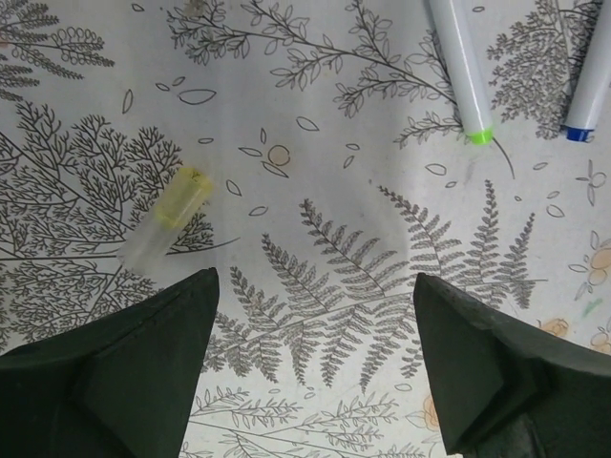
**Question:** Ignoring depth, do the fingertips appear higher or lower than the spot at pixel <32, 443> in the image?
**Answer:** Higher.

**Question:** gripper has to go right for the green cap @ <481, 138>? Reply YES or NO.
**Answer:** YES.

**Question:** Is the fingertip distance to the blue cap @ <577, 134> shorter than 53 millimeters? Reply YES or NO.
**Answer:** NO.

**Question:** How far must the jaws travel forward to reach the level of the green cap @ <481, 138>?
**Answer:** About 3.5 centimeters.

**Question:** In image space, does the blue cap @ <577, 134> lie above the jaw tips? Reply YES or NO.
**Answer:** YES.

